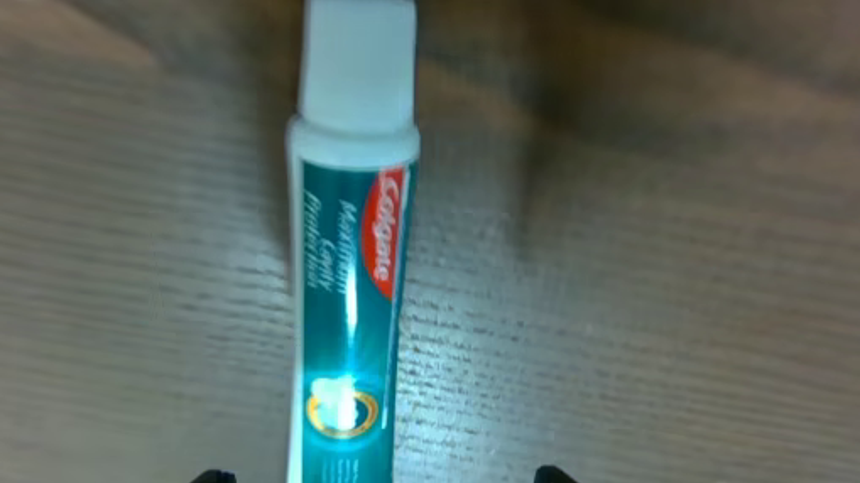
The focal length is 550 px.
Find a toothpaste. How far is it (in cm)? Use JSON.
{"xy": [350, 336], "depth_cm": 10.4}
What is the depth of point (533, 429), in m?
0.14
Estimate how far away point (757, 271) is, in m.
0.12
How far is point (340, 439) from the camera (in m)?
0.12
